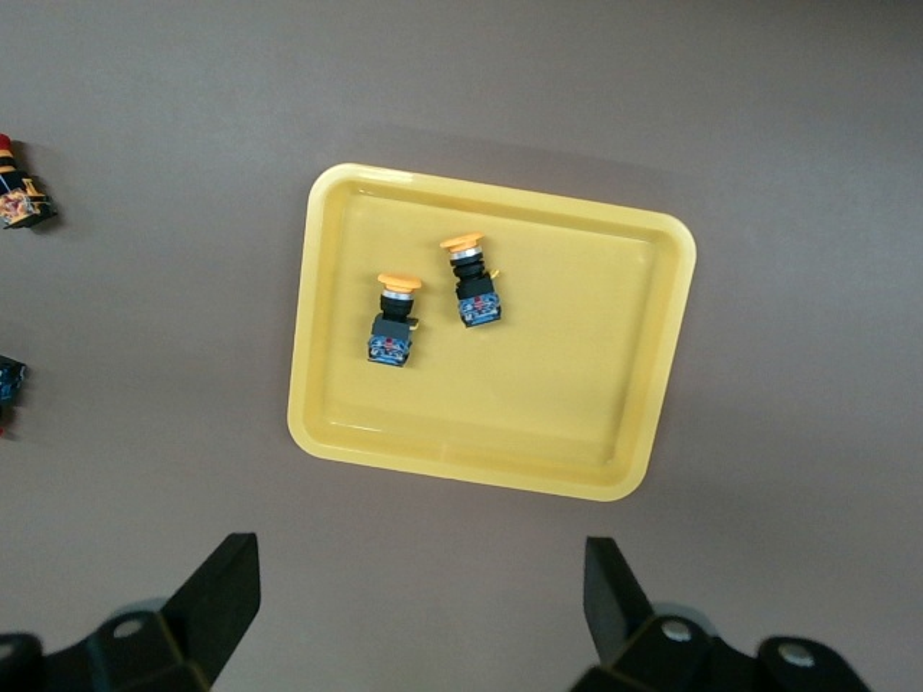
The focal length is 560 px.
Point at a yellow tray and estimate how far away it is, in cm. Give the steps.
Location: (577, 381)
Edge pixels: (297, 304), (670, 364)
Size in pixels = √((670 − 297)² + (364 − 304)²) = 378 px
Actual size ≈ 33.5 cm
Depth = focal length × actual size ÷ size in pixels = 560 × 33.5 ÷ 378 = 49.6 cm
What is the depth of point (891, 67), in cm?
46.6
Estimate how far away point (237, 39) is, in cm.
47.3
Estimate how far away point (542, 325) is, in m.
0.517
